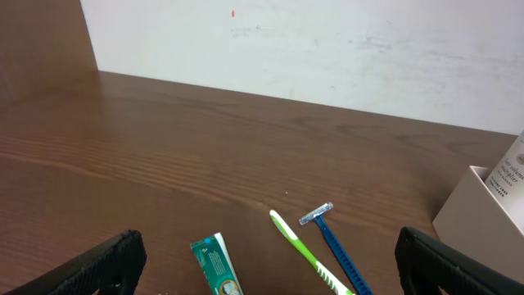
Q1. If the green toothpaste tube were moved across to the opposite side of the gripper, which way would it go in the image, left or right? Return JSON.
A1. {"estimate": "right"}

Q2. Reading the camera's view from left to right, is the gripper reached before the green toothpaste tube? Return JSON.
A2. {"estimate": "no"}

